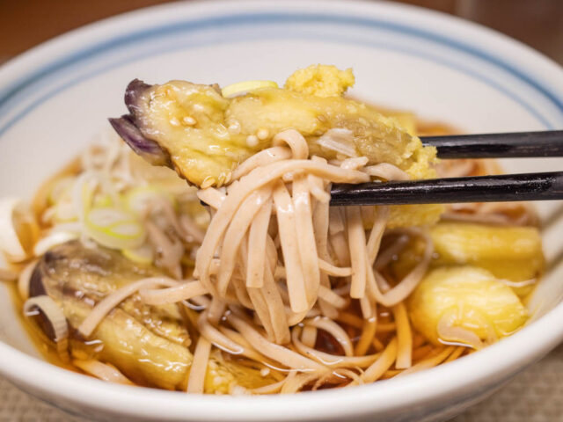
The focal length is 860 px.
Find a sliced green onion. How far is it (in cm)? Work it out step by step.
Position in the image: (114, 228)
Endpoints: (84, 218), (144, 237)
Span in pixels = √((144 − 84)² + (237 − 218)²) = 63 px
Real span ≈ 2.2 cm
Distance = focal length × real span / span in pixels = 860 × 2.2 / 63 = 30.0 cm
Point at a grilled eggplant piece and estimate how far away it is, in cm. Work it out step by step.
Position in the image: (252, 128)
Endpoints: (110, 120), (435, 152)
Span in pixels = √((435 − 110)² + (152 − 120)²) = 327 px
Real span ≈ 8.7 cm
Distance = focal length × real span / span in pixels = 860 × 8.7 / 327 = 22.9 cm
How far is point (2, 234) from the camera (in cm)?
28.5
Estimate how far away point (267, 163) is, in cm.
22.8
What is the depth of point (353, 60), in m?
0.348
